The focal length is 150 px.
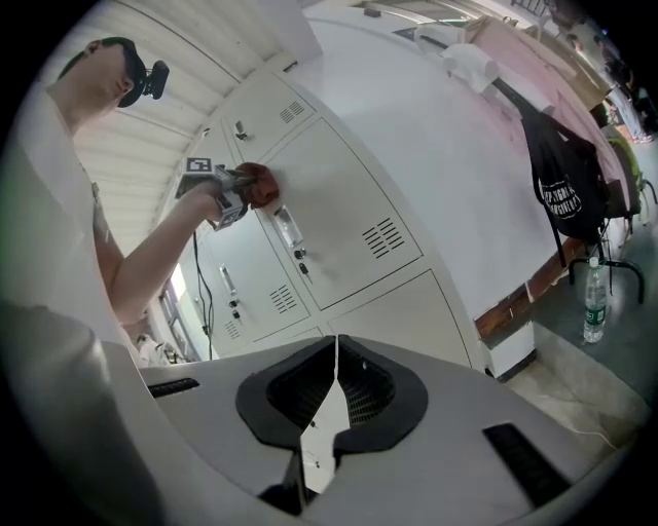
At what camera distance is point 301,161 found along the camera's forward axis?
34.2 cm

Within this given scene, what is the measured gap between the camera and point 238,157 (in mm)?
406

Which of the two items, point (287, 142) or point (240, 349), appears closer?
point (287, 142)

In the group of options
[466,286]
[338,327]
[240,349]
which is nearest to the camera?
[466,286]

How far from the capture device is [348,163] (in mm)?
308

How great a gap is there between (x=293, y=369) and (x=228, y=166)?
61.1 centimetres

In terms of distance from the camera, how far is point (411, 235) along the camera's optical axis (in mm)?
281

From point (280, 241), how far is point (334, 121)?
1.091 feet

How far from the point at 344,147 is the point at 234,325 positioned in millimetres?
603

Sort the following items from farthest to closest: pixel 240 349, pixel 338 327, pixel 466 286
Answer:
pixel 240 349 → pixel 338 327 → pixel 466 286

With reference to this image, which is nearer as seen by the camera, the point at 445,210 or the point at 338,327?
the point at 445,210

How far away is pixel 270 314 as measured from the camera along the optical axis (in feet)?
1.292

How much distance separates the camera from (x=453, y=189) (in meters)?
0.248

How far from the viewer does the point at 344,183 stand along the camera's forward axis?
31.4 centimetres

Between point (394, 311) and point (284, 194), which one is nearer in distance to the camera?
point (394, 311)

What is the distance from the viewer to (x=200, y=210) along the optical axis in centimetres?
22.9

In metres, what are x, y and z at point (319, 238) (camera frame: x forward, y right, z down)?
(0.340, -0.030, -0.050)

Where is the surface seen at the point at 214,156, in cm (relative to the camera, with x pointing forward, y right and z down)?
(44.3, -45.4, -40.2)

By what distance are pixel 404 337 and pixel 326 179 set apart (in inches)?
15.20

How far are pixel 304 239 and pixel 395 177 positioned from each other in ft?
0.778

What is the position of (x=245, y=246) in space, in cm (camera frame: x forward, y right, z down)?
(40.5, -24.7, -4.3)

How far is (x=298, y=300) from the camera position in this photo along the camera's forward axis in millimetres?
365

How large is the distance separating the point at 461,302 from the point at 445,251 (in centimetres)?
10.9
